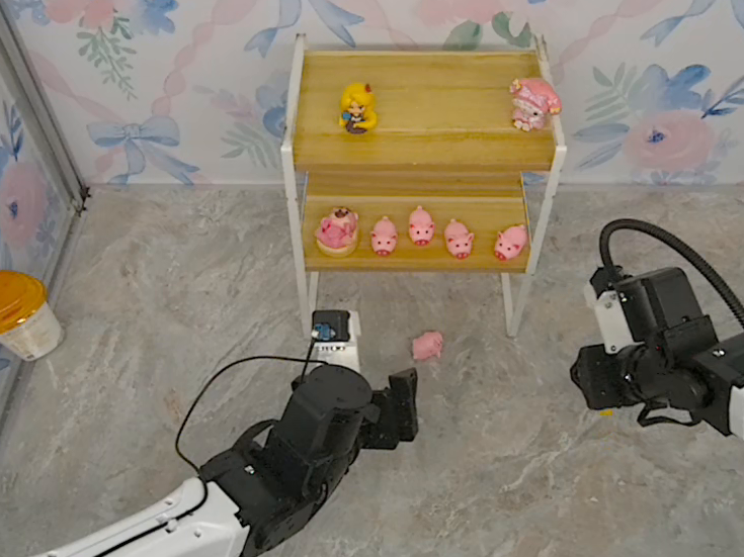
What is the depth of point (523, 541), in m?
0.883
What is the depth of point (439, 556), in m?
0.870
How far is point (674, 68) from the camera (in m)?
1.098
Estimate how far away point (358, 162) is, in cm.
80.3
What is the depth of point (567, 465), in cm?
94.2
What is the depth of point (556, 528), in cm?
89.2
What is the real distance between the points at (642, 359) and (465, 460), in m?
0.302
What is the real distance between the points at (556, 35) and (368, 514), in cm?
68.0
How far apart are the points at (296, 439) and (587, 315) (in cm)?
59.1
